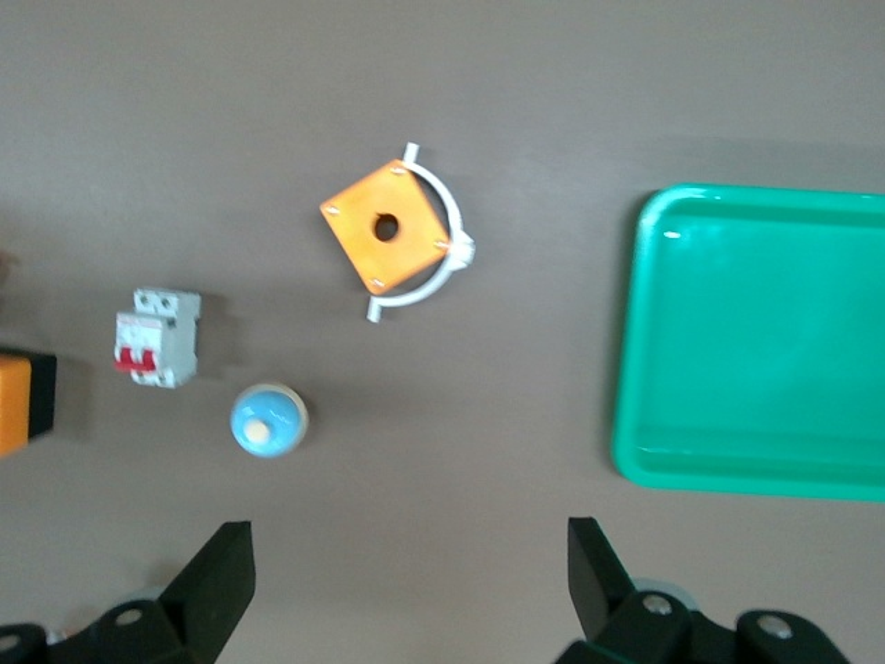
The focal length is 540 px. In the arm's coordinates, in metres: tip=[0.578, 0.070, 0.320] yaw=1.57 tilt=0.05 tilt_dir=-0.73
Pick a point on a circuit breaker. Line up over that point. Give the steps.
Circuit breaker: at (155, 352)
Spot straight below the gripper: (441, 347)
Error right in the picture ≈ -0.225 m
Error up in the picture ≈ 0.009 m
Picture right, in the arm's axes = (cos(yaw), sin(yaw)) = (cos(1.57), sin(1.57)) = (0.001, 1.000)
Picture up, in the arm's axes = (-sin(yaw), cos(yaw)) = (-1.000, 0.001)
Move = error right × picture right + error up × picture up = -0.225 × (0.001, 1.000) + 0.009 × (-1.000, 0.001) = (-0.009, -0.225) m
Goal = tip + move = (0.578, 0.070) + (-0.009, -0.225) = (0.569, -0.155) m
Distance to move = √((-0.009)² + (-0.225)²) = 0.225 m
Already lined up (within 0.02 m)? 0.225 ≥ 0.02, so no
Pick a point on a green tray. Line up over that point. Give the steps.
Green tray: at (751, 393)
Spot straight below the gripper: (441, 347)
Error right in the picture ≈ 0.283 m
Error up in the picture ≈ -0.046 m
Picture right, in the arm's axes = (cos(yaw), sin(yaw)) = (cos(1.57), sin(1.57)) = (0.001, 1.000)
Picture up, in the arm's axes = (-sin(yaw), cos(yaw)) = (-1.000, 0.001)
Move = error right × picture right + error up × picture up = 0.283 × (0.001, 1.000) + (-0.046) × (-1.000, 0.001) = (0.046, 0.283) m
Goal = tip + move = (0.578, 0.070) + (0.046, 0.283) = (0.624, 0.353) m
Distance to move = √(0.046² + 0.283²) = 0.287 m
Already lined up (within 0.02 m)? 0.287 ≥ 0.02, so no
